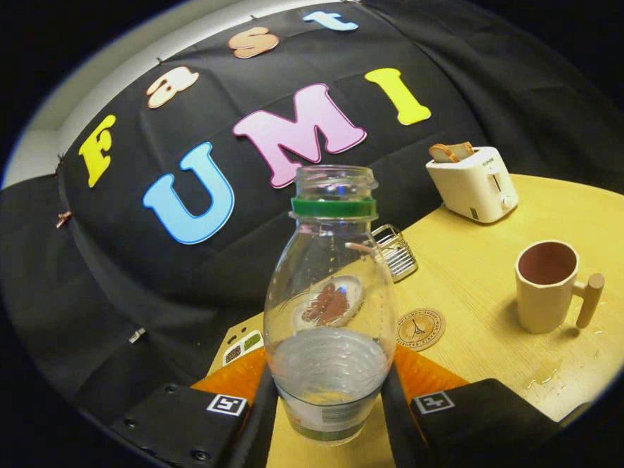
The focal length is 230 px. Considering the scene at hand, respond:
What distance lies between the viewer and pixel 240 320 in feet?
2.400

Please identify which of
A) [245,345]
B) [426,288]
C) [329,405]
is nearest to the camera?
[329,405]

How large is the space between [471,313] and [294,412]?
0.301 metres

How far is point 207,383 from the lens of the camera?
0.080 meters

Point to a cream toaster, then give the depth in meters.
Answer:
(475,182), 0.379 meters

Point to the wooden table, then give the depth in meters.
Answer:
(495, 303), 0.243 meters

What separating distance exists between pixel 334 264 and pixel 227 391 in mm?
85

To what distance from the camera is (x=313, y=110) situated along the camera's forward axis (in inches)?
25.10

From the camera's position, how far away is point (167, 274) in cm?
67.0

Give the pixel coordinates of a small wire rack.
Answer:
(395,251)

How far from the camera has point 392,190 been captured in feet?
2.279

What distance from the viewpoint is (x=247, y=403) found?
0.065 meters

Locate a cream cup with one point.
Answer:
(546, 285)

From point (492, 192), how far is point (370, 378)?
0.489 m

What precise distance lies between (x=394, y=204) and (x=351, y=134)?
0.966ft

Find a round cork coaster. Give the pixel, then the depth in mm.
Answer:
[420,328], 290 mm

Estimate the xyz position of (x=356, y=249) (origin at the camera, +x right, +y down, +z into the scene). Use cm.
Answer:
(1.7, 0.6, 8.5)

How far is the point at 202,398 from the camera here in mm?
61

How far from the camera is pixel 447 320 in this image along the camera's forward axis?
279mm

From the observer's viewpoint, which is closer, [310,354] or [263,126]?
[310,354]

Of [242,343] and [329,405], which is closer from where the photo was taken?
[329,405]

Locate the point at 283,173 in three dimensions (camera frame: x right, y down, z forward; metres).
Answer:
(-0.086, -0.203, 0.656)

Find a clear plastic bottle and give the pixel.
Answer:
(331, 303)
